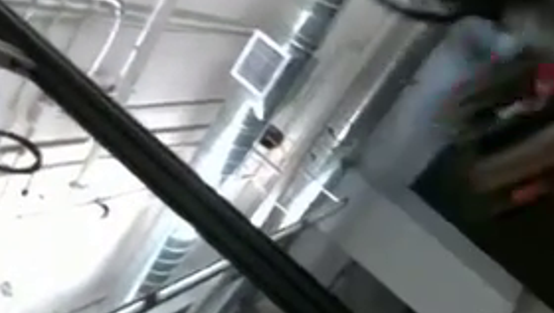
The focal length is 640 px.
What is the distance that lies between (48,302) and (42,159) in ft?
4.43

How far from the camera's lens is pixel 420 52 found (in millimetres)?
5203

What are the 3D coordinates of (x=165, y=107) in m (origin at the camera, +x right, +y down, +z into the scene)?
(-0.674, -0.282, 3.977)

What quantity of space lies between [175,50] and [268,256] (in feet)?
10.69

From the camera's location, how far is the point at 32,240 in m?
3.58

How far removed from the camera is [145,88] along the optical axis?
3696mm

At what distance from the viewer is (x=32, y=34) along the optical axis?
0.70 meters

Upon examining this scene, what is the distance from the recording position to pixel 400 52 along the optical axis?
5.07 m

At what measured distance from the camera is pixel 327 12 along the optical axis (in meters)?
4.22

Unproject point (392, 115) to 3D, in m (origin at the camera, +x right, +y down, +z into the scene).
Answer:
(0.959, -0.322, 5.307)

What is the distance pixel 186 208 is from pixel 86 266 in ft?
12.35

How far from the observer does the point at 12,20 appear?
70.3cm

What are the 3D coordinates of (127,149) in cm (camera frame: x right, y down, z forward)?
(-14.8, -0.5, 64.9)

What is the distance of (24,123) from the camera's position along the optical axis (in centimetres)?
308.1

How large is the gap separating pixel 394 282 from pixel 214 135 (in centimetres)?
197.1

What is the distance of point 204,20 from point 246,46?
0.54 meters

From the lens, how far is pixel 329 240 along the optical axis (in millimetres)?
5408
